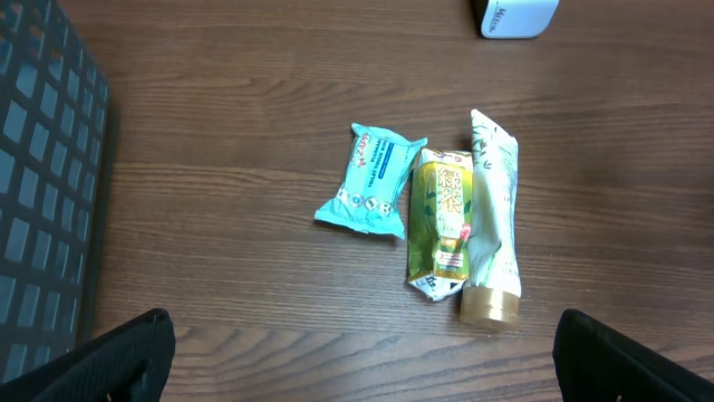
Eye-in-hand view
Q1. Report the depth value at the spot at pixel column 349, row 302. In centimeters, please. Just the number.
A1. 33.5

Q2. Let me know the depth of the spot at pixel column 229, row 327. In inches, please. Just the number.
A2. 12.7

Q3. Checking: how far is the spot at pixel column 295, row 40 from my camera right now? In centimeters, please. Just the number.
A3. 46.5

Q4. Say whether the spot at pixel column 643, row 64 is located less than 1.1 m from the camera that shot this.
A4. yes

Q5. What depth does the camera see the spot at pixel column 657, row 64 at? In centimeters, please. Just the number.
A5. 47.3

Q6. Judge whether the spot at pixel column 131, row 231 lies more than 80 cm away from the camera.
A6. no

